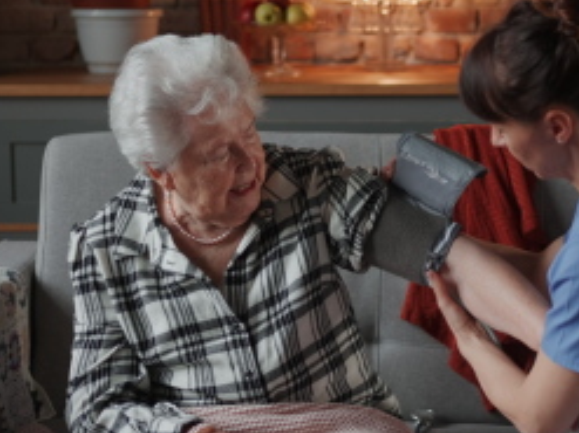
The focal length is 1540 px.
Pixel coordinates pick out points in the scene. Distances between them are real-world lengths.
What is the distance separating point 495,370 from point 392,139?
87 cm

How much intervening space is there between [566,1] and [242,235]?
2.04 ft

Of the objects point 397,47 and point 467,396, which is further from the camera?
point 397,47

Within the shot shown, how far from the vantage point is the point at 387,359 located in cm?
264

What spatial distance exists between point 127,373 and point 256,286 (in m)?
0.22

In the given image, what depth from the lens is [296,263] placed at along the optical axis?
7.23ft

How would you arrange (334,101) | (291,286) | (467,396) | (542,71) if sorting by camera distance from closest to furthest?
(542,71), (291,286), (467,396), (334,101)

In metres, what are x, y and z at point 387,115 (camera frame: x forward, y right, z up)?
(3.83, 0.25, 0.25)

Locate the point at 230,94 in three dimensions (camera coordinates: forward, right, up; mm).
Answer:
(2150, -81, 169)

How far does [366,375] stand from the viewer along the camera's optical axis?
2272mm

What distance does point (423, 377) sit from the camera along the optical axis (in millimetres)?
2616

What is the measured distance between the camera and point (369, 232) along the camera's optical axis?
86.9 inches

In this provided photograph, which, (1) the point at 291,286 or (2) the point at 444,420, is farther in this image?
(2) the point at 444,420

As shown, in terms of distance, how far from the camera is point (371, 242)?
221cm

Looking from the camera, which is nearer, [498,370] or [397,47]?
[498,370]

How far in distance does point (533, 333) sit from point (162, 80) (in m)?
0.62

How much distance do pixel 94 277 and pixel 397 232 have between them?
1.44 ft

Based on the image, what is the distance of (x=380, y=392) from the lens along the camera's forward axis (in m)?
2.29

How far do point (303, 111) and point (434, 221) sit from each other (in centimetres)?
167

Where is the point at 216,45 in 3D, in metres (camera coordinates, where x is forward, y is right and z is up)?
(2.18, -0.10, 0.24)

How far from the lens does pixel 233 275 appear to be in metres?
2.21

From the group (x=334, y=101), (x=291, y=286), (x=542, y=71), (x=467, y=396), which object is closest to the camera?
(x=542, y=71)

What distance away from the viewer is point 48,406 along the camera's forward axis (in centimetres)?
252
